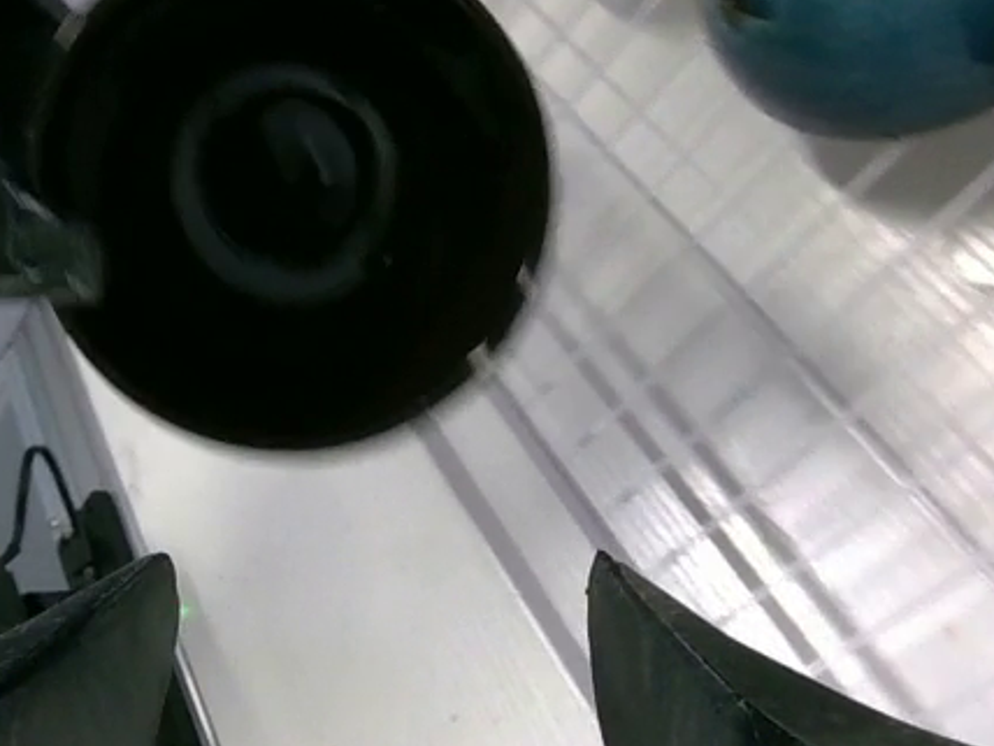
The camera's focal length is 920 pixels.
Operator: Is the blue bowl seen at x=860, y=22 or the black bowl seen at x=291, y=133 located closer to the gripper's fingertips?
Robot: The black bowl
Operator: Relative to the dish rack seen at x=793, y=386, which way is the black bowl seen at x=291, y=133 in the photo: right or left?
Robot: Left
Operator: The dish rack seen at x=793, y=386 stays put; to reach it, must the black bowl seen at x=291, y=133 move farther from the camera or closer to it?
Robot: Farther
